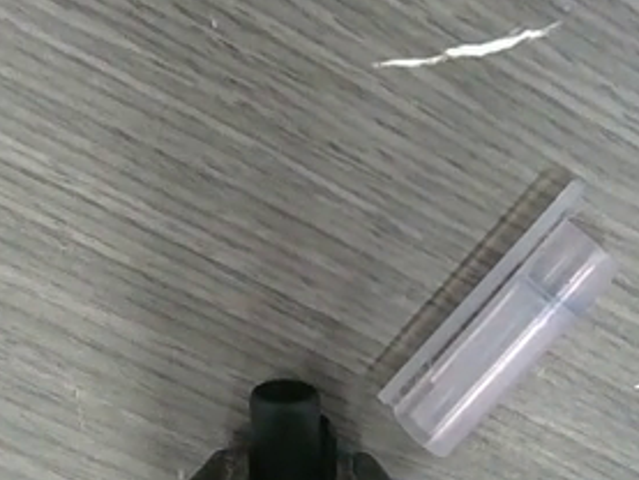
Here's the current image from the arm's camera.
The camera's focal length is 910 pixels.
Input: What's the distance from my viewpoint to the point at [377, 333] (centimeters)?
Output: Estimated at 14.3 centimeters.
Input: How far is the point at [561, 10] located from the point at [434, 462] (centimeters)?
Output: The distance is about 7.2 centimeters.
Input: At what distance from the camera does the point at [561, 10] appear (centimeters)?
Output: 13.2 centimeters from the camera.
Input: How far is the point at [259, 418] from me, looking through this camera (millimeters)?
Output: Around 137 millimeters.
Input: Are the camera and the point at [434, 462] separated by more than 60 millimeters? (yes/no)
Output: Yes.
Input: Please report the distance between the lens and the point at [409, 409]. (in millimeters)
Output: 141 millimeters or so.
